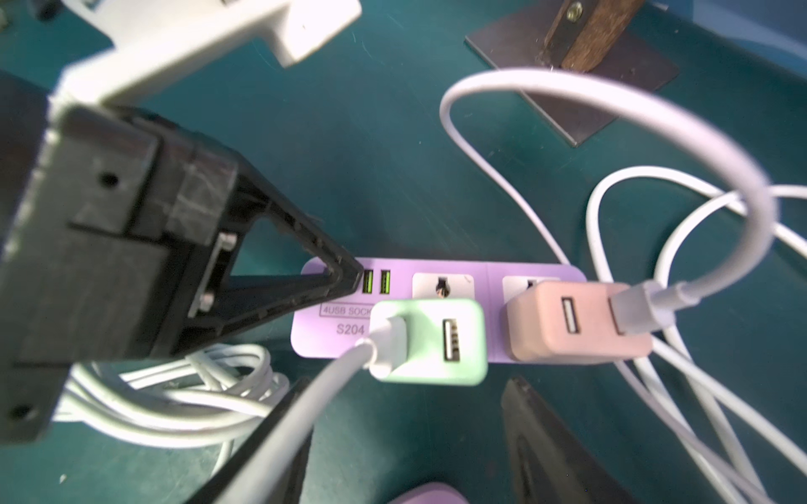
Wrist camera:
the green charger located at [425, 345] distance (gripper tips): 2.0 centimeters
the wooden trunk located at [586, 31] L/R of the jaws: Right
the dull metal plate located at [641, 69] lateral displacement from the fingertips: 21.8 centimeters to the right
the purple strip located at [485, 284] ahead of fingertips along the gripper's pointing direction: 6.8 centimeters
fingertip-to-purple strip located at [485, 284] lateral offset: 4.0 centimeters to the right
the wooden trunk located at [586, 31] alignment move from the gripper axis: 13.6 centimeters to the right, 12.3 centimeters up
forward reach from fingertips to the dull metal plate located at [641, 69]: 24.5 centimeters
